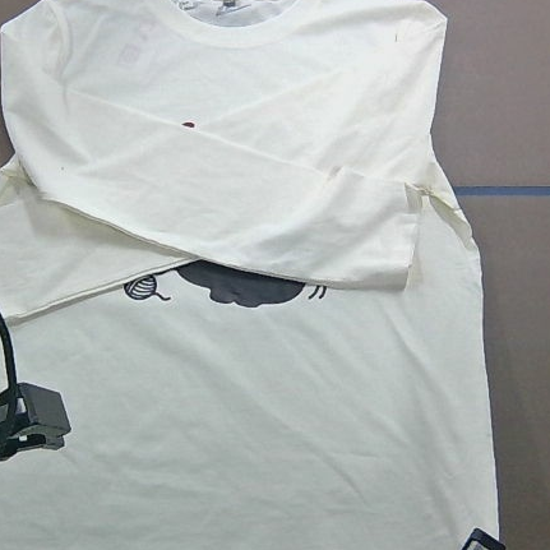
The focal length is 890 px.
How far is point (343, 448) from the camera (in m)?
0.805
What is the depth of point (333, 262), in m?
0.862
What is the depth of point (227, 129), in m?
0.923
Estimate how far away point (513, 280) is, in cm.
86.4
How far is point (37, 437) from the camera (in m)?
0.805
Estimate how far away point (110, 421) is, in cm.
81.2
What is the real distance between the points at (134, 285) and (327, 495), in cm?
26.8
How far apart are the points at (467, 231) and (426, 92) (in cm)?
15.9
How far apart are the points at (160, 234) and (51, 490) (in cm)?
26.3
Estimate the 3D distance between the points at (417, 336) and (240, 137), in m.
0.272
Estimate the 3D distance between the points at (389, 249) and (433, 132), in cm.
14.7
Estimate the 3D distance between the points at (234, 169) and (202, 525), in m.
0.351
